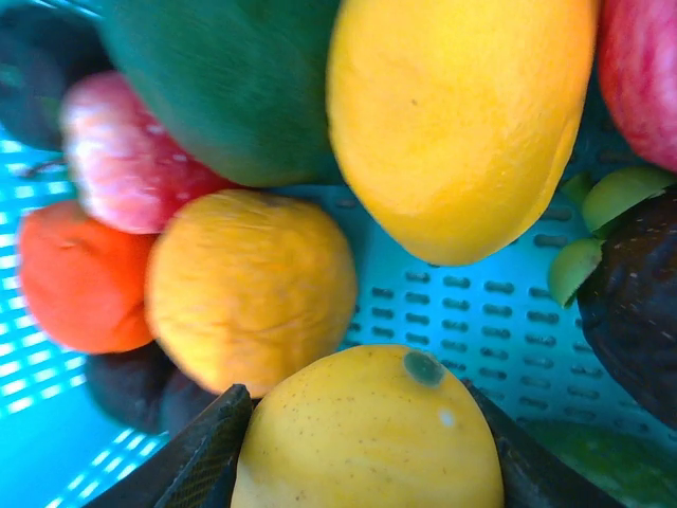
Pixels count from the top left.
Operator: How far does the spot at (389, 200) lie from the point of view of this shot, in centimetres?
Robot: Maybe 9.3 centimetres.
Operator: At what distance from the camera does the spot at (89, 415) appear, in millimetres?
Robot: 228 millimetres or so.
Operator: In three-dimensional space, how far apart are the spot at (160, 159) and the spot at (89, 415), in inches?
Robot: It comes to 6.6 inches.
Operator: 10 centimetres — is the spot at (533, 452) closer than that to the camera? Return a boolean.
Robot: true
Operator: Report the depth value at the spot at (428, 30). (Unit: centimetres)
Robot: Depth: 7.6 centimetres.
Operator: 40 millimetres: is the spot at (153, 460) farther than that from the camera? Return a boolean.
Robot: true
